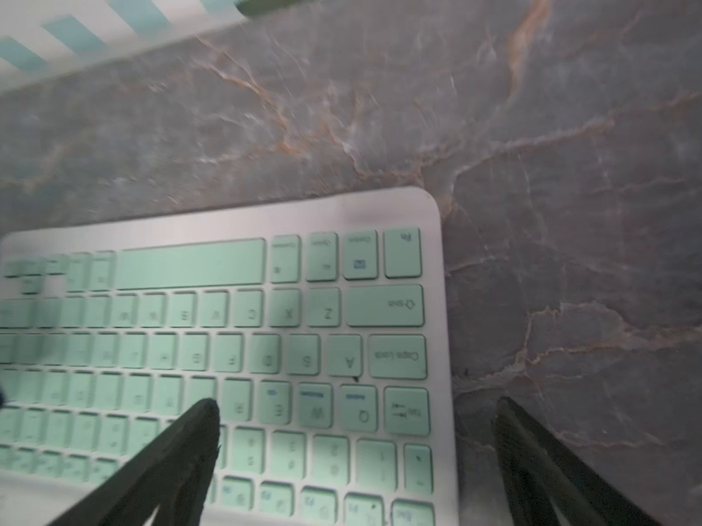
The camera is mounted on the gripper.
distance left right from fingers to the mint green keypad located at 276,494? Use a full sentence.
Laterally, the mint green keypad located at 276,494 lies away from the gripper tips by 1.2 inches to the left.
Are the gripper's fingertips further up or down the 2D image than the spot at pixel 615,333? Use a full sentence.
In the 2D image, the gripper's fingertips appear further down.
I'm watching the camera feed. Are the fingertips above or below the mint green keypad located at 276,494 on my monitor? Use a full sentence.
The fingertips appear above the mint green keypad located at 276,494 in the frame.
